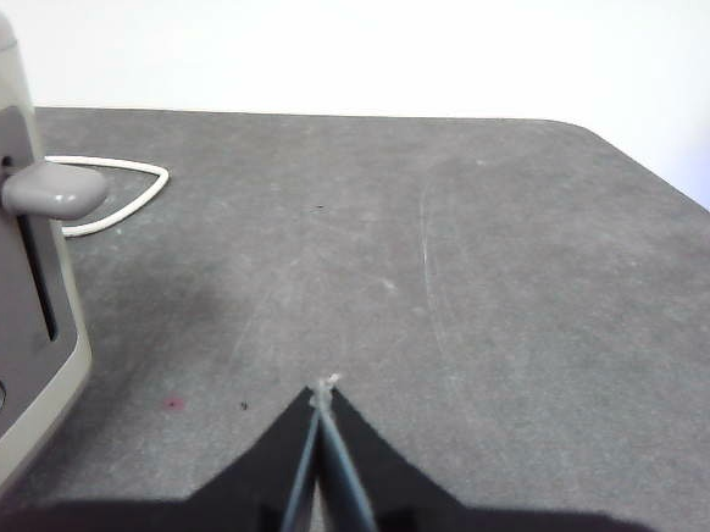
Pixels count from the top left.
Question: Give the straight-line distance between the button at (x=51, y=190) and the tool tip. Report lengths in millimetres.
Answer: 125mm

